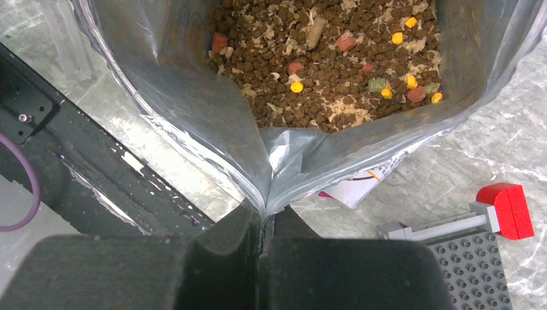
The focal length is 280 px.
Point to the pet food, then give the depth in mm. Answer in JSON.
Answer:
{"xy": [322, 70], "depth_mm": 309}

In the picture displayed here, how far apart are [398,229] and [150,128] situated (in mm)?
338

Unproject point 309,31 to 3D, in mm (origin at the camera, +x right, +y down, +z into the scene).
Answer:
(33, -132, 302)

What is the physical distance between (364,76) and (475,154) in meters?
0.196

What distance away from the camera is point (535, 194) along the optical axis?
1.209 feet

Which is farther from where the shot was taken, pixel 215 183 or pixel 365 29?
pixel 215 183

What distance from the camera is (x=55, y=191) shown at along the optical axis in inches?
14.04

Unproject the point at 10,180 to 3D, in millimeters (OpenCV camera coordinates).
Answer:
(-344, 34, 356)

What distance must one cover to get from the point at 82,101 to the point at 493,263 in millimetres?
562

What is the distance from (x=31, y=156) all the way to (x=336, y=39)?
0.406m

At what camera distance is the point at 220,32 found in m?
0.307

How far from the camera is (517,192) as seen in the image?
33.5cm

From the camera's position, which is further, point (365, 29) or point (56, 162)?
point (56, 162)

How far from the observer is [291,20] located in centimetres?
30.4

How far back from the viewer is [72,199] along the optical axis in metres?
0.357

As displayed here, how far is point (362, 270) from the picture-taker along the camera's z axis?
31 millimetres

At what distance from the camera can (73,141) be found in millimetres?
361
